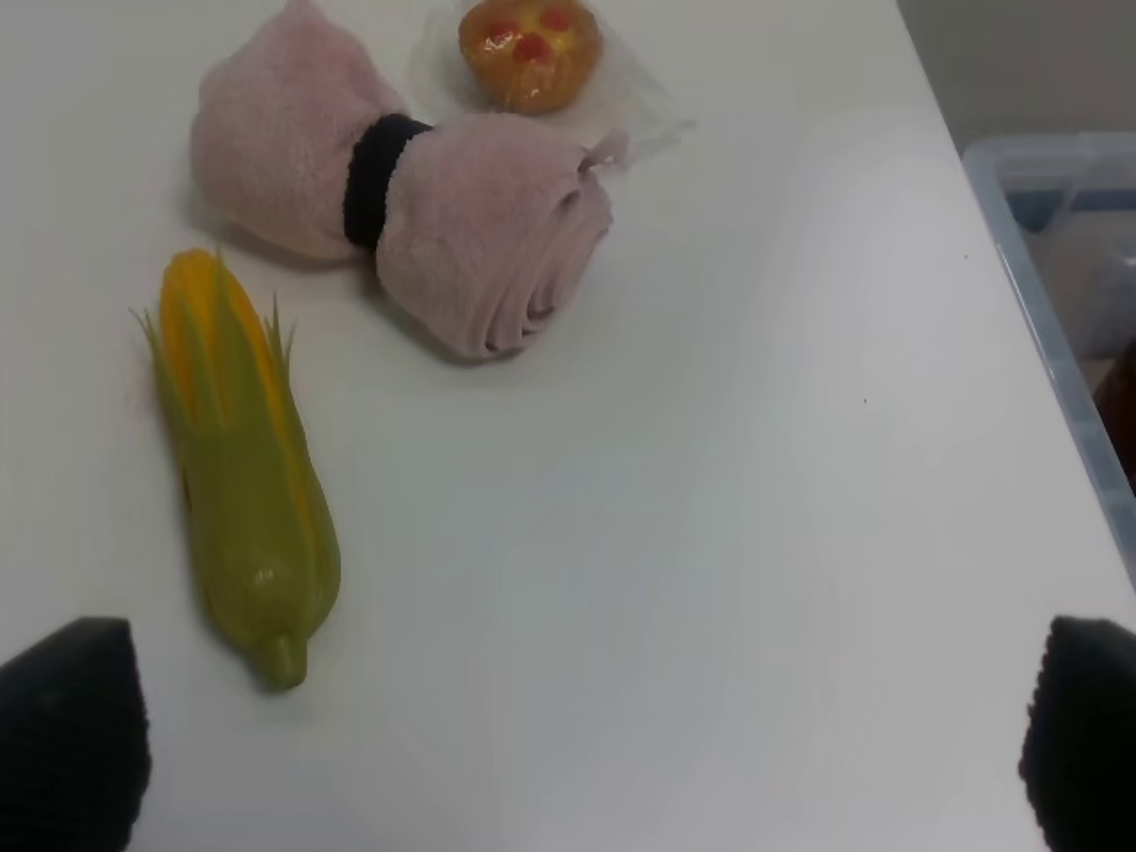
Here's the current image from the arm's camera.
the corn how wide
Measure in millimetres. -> Close to 46mm.
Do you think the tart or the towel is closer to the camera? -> The towel is closest.
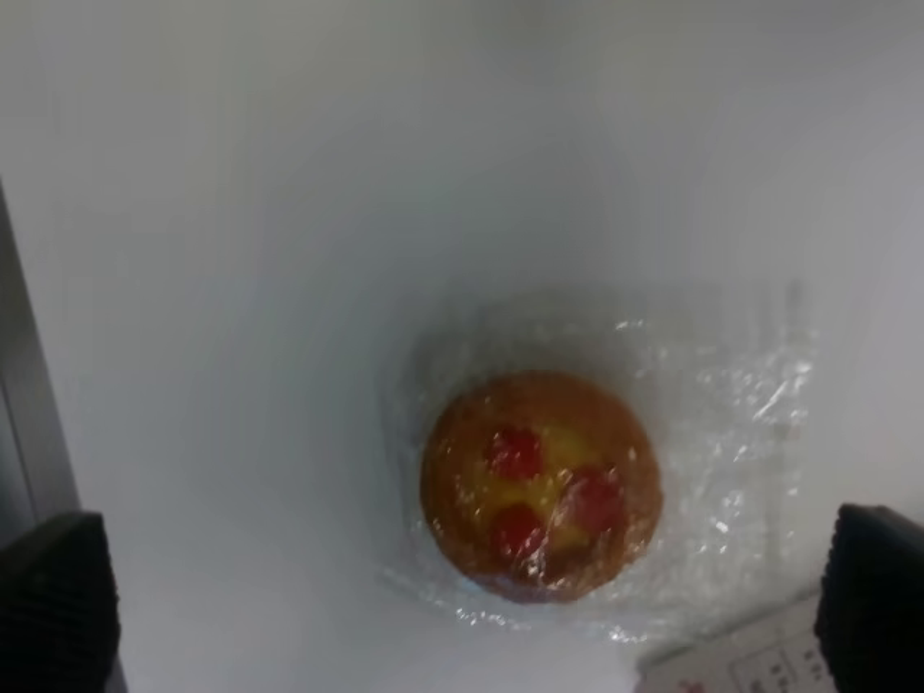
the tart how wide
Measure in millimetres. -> Close to 71mm.
